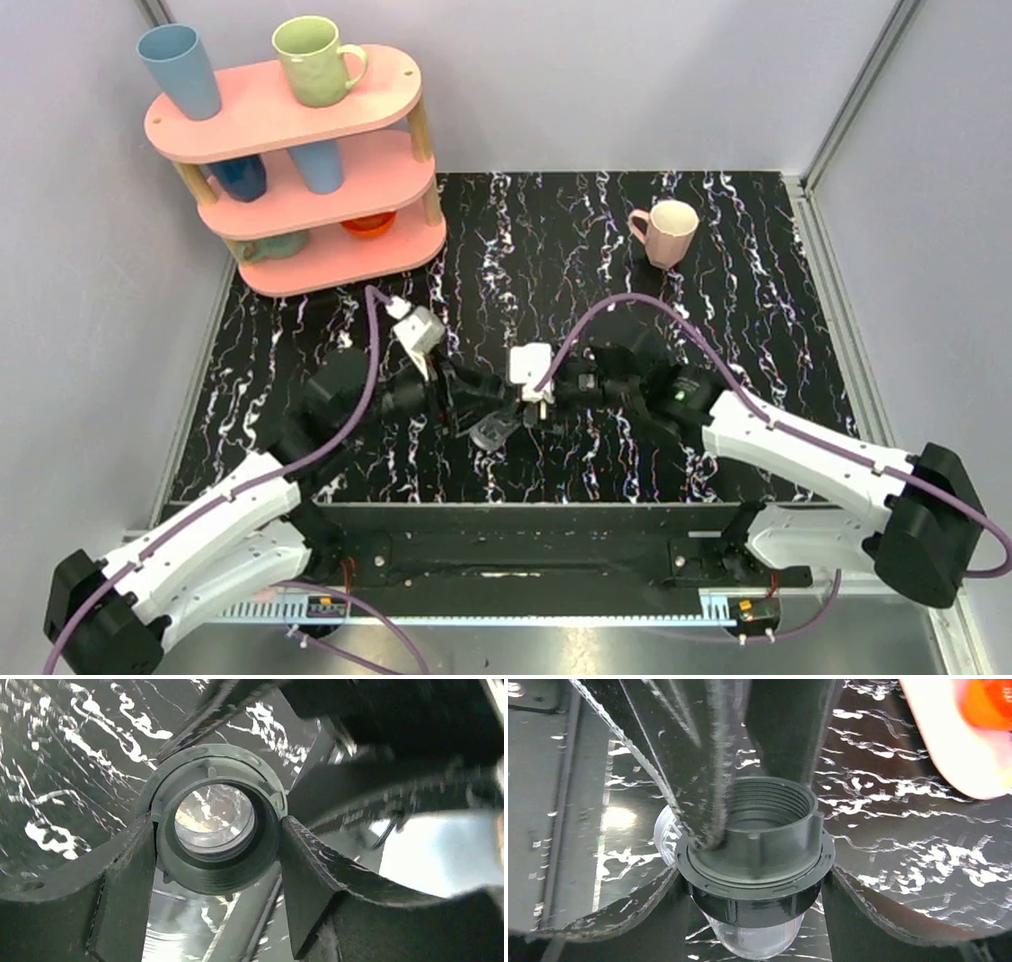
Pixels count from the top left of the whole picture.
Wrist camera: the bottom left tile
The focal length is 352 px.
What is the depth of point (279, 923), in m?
0.37
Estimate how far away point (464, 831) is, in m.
0.59
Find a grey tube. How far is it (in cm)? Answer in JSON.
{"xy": [216, 877], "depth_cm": 15.0}
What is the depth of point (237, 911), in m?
0.36
